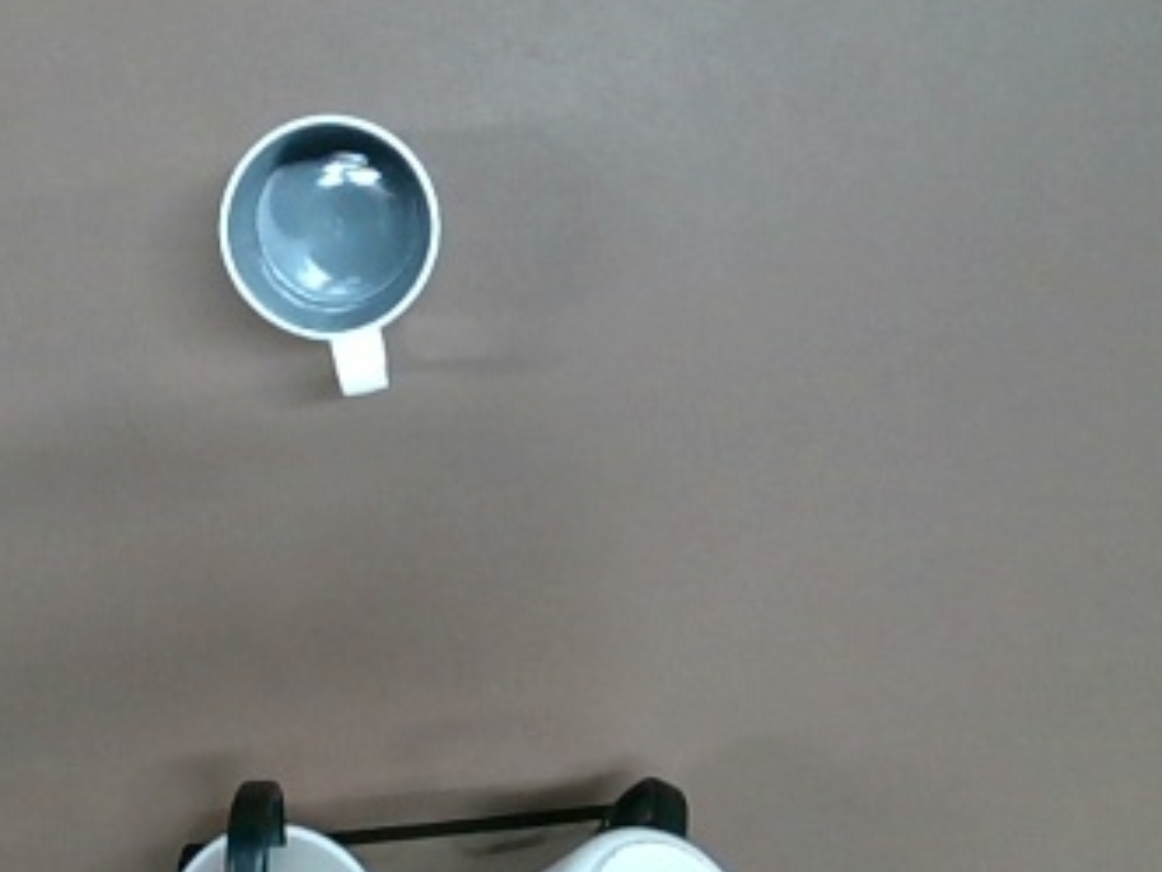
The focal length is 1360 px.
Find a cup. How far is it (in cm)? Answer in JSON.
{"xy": [330, 225], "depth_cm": 57.7}
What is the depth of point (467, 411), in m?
0.616
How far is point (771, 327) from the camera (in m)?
0.606
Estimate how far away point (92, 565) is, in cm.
63.4
